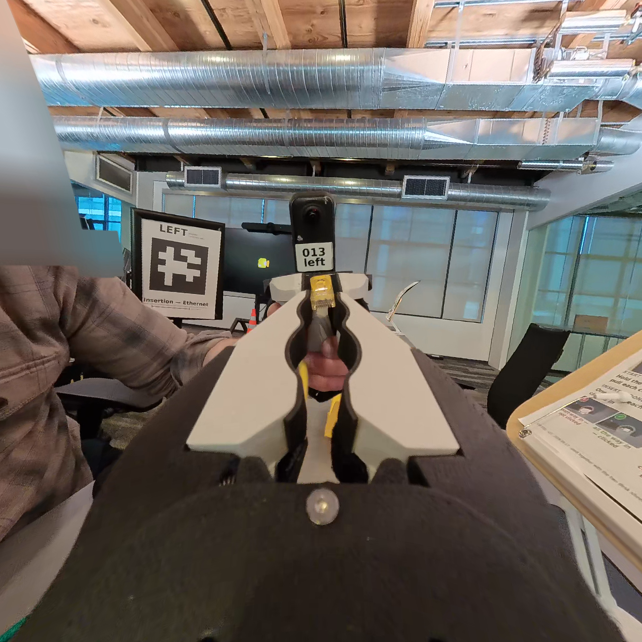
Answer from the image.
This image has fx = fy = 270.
(1) From the camera's point of view, is the spot at pixel (9, 531) or the spot at pixel (91, 361) farther away?
Solution: spot at pixel (91, 361)
(2) Can you tell if the spot at pixel (605, 210) is more than 2 m away from the camera?
Solution: Yes.
(3) Please report the distance between the lens and the spot at pixel (504, 260). Report lengths in metres. Just the number.
Solution: 4.82
(4) is the spot at pixel (541, 90) nearer to camera compared to the spot at pixel (58, 463)
Solution: No.
(5) What's the depth of the spot at pixel (459, 102) in this frame, in metres? Just the number.
Solution: 2.42
(6) Give the 3D distance separating the spot at pixel (91, 361) and the spot at pixel (58, 463). Report lengths in metres. Just the number.
Solution: 0.13
